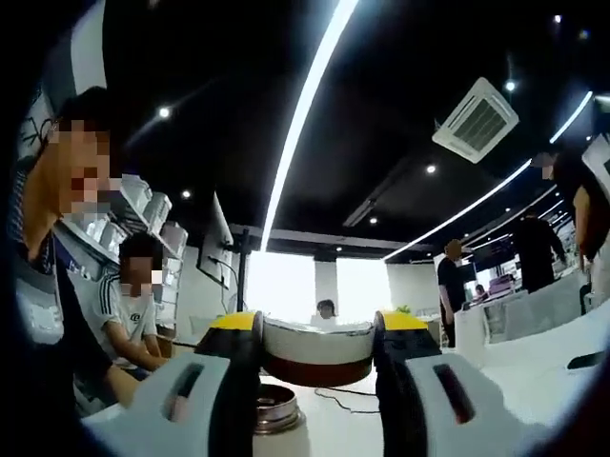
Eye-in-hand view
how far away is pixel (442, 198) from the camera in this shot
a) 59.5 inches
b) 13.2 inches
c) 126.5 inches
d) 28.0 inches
c)

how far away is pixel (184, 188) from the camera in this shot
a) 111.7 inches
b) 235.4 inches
a)

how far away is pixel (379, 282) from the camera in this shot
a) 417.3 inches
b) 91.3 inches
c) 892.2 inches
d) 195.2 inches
d)

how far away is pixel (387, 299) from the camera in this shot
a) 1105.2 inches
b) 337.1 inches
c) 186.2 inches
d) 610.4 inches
c)

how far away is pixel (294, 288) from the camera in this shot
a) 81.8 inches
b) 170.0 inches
b)

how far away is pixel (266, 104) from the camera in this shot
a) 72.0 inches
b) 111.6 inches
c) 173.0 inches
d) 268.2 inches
a)

